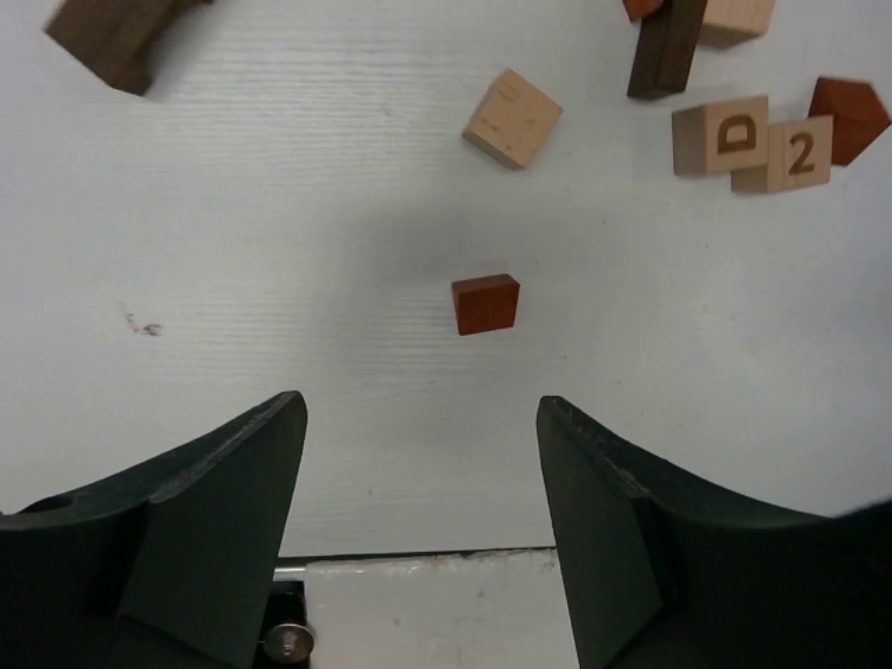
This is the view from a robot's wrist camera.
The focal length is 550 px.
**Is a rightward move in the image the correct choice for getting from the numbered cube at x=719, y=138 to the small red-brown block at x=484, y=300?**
no

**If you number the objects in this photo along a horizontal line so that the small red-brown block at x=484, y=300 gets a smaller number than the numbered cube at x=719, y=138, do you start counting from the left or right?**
left

